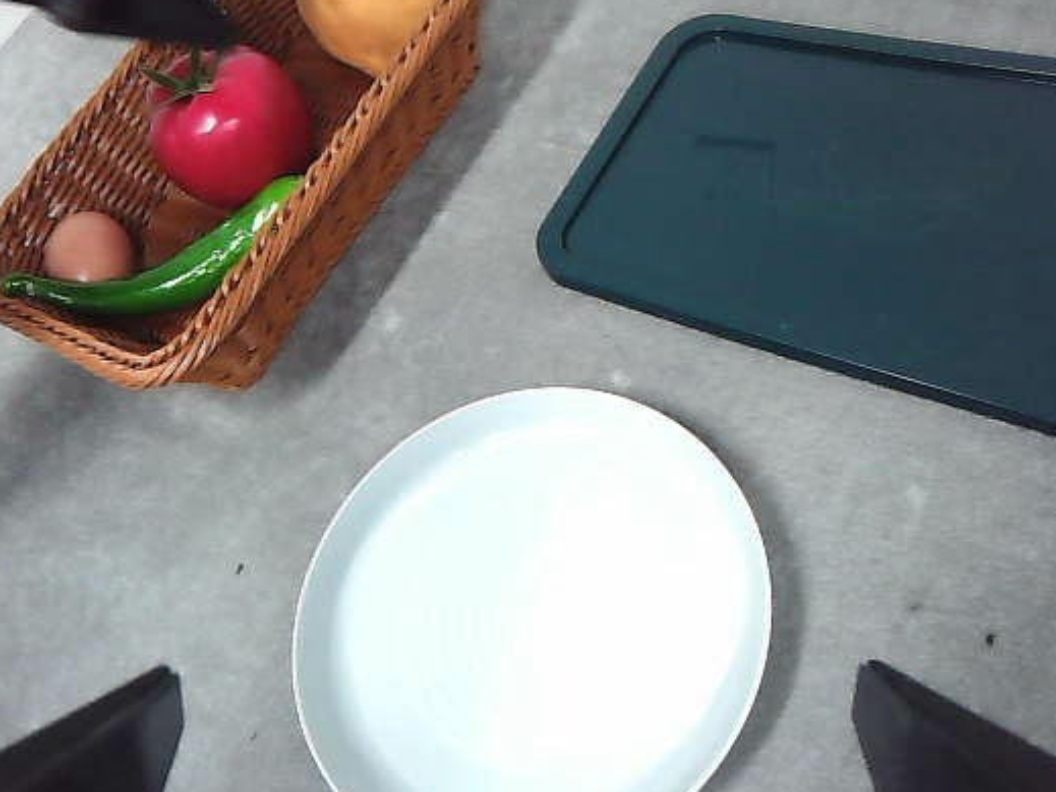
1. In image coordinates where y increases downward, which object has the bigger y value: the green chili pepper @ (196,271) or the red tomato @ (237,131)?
the green chili pepper
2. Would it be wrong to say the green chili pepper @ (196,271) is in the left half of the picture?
no
